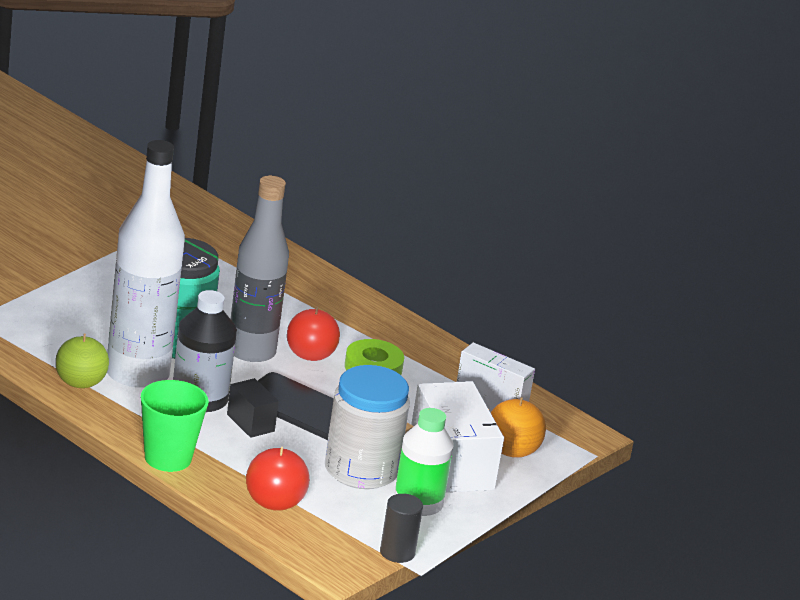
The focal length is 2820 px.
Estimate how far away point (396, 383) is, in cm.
315.9
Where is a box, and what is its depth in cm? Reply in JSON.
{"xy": [465, 433], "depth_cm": 317.4}
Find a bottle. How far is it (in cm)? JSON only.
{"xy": [261, 277], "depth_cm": 332.2}
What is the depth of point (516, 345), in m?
5.030
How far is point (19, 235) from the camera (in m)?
3.567
